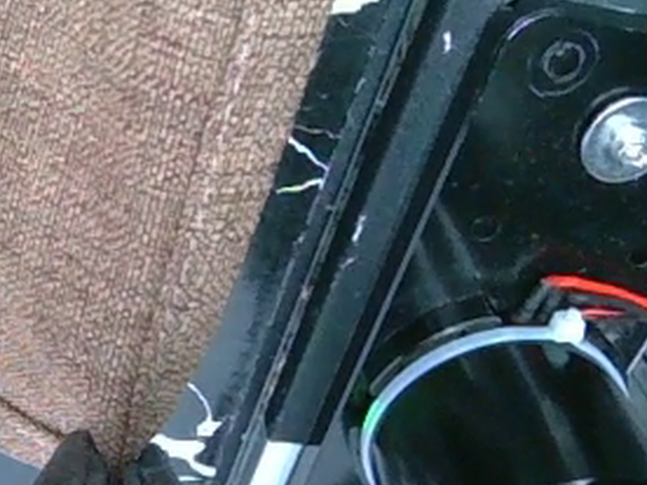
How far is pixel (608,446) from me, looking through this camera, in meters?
about 0.207 m
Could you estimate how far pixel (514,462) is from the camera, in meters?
about 0.211 m
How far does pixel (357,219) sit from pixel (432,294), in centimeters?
about 2.7 cm
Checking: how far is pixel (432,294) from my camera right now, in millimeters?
about 250 mm
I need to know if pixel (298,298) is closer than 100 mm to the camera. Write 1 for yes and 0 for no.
0
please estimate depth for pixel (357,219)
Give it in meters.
about 0.240 m
